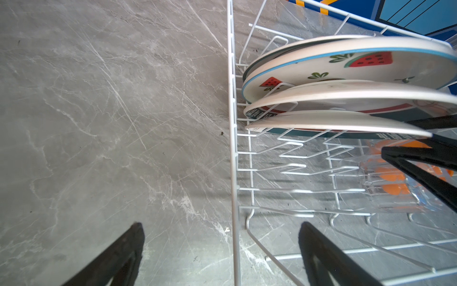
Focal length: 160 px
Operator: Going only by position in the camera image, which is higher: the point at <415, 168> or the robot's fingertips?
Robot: the point at <415, 168>
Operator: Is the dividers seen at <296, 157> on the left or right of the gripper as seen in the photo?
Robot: right
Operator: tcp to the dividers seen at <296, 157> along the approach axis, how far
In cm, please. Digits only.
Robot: 18.1
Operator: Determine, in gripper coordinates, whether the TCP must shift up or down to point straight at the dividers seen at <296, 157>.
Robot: down
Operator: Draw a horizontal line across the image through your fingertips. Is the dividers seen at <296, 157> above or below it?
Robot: above
